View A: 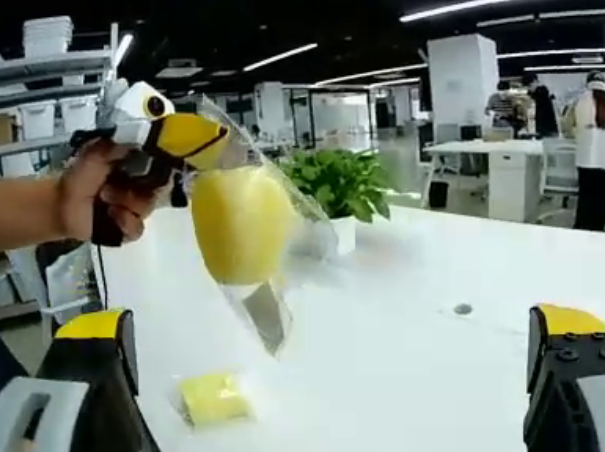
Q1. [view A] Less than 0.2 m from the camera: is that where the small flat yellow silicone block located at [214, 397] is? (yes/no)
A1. No

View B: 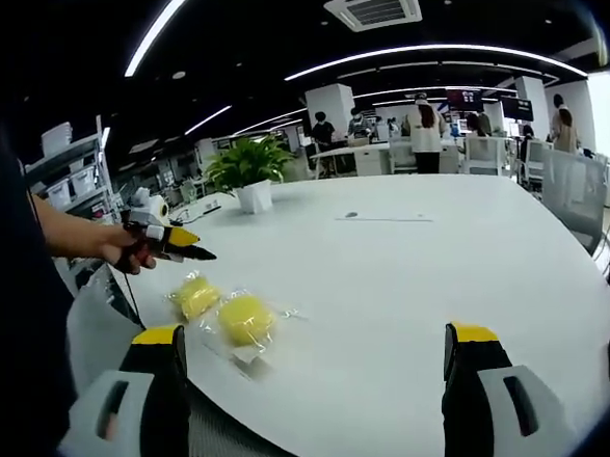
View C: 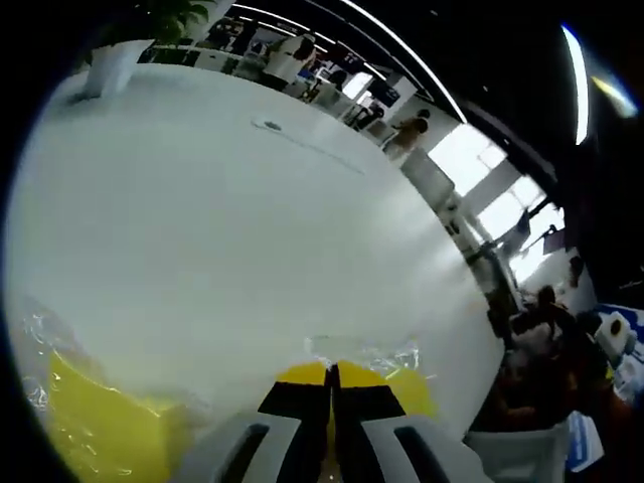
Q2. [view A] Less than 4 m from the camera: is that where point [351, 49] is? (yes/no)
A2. No

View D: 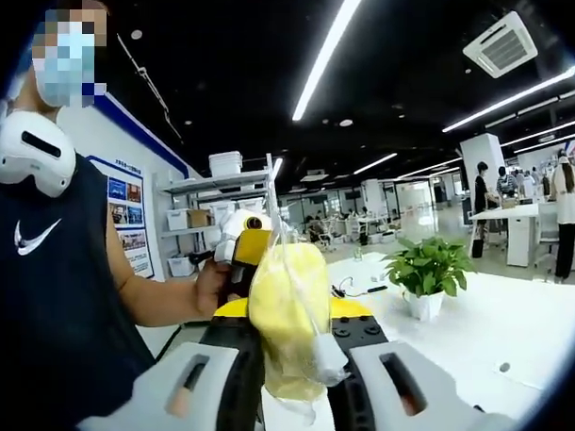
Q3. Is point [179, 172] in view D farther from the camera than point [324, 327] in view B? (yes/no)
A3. Yes

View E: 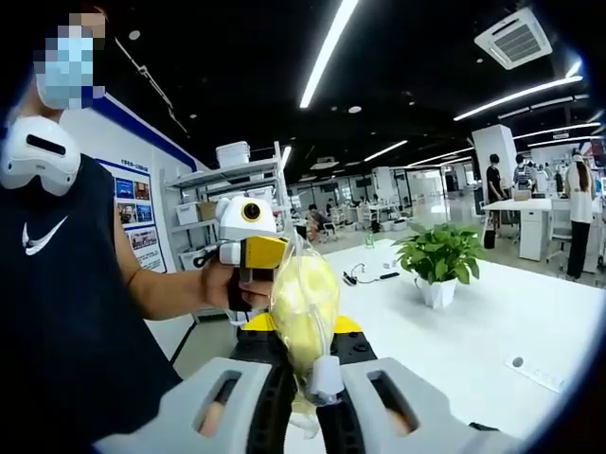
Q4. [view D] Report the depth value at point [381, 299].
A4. ~0.860 m

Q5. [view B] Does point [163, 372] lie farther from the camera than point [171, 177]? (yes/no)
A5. No

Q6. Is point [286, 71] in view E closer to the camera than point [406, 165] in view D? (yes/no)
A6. Yes

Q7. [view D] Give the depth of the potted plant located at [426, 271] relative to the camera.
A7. ~0.535 m

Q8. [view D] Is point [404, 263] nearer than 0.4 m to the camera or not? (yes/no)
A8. No

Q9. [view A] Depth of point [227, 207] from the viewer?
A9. ~0.179 m

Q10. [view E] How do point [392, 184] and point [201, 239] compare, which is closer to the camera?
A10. Point [201, 239]

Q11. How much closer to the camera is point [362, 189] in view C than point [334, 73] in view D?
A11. 1.424 m

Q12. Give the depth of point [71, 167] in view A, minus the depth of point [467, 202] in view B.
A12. -0.307 m

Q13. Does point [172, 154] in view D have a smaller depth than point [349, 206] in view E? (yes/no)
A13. Yes

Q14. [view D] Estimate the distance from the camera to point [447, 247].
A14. ~0.531 m

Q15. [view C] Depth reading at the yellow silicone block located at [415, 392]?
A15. ~0.160 m

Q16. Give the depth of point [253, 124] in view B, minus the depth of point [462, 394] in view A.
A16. 5.381 m

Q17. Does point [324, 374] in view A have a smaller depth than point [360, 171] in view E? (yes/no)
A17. Yes

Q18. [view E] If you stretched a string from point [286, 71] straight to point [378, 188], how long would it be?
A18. ~4.552 m

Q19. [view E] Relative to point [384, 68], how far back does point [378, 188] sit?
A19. ~3.812 m

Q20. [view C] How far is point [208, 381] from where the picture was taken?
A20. ~0.091 m

